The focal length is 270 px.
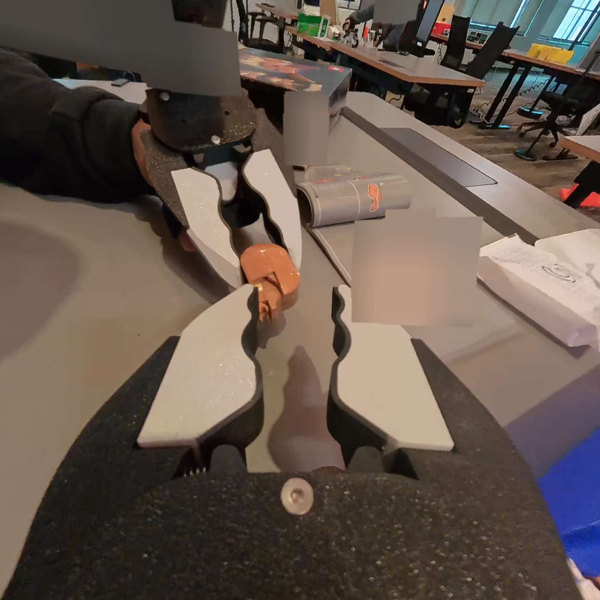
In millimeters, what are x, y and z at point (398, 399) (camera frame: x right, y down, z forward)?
(26, 26, 72)

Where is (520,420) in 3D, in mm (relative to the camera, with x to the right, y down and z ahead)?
(153, 84, 190)

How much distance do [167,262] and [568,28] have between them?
774.7 cm

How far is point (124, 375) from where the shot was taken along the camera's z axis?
17.6 cm

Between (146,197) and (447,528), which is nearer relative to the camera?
(447,528)

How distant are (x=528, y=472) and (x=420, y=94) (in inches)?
117.11

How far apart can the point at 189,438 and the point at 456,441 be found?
61mm

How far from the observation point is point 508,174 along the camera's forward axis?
0.504 m

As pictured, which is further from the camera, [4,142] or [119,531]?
[4,142]

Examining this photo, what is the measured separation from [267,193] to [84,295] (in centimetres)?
16.6

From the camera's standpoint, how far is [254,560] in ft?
0.134

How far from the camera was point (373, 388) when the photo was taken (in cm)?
7.5

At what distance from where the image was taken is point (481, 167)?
19.97 inches

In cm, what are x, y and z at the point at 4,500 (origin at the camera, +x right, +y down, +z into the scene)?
(-14.4, 9.7, 12.8)

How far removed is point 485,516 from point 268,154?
8.57 inches

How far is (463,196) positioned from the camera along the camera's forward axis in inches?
16.54

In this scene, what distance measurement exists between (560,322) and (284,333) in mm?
234

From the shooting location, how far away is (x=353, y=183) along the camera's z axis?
1.014ft

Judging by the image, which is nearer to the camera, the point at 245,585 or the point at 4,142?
the point at 245,585

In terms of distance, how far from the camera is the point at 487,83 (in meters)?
5.046

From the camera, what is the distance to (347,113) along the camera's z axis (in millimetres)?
632
